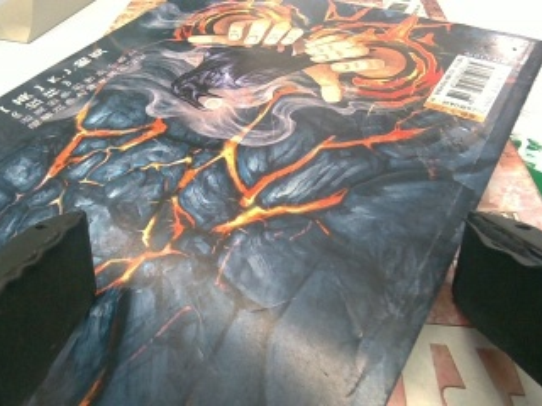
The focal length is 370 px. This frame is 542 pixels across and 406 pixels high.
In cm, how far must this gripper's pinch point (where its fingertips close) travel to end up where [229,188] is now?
1.6

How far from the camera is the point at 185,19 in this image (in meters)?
0.190

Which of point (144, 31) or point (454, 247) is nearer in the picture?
point (454, 247)

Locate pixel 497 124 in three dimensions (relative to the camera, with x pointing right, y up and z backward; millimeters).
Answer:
(74, 26, -128)

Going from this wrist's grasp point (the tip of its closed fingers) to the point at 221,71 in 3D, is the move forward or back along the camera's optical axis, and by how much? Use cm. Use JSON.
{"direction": "forward", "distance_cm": 4.3}

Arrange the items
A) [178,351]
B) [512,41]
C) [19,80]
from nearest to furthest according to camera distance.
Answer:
[178,351], [512,41], [19,80]

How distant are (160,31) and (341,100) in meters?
0.106

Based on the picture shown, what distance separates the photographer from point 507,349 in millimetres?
76

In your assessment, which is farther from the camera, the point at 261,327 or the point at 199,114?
the point at 199,114

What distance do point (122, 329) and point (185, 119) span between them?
0.263 ft

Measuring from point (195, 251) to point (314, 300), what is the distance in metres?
0.034

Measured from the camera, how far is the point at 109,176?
0.386ft

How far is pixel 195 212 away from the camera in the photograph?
107mm

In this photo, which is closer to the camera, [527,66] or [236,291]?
[236,291]

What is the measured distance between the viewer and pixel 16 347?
56 millimetres

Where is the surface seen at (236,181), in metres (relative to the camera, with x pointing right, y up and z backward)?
(-0.011, 0.007, -0.115)

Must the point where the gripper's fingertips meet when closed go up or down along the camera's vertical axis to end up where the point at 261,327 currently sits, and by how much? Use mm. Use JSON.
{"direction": "down", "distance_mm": 22}

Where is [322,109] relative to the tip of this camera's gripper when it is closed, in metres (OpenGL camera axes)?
(0.019, 0.041, -0.024)

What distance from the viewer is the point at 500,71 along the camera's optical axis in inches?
5.77

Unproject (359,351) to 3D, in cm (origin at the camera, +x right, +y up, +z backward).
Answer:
(1.9, -3.2, -8.2)

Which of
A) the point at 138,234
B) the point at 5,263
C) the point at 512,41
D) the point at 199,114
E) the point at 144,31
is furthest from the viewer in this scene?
the point at 144,31

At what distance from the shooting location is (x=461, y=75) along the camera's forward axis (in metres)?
0.146

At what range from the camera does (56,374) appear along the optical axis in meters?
0.078

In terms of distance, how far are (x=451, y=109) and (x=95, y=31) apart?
0.250m

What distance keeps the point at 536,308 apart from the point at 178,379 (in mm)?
69

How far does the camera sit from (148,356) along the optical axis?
8.1 centimetres

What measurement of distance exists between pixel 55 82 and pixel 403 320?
167 millimetres
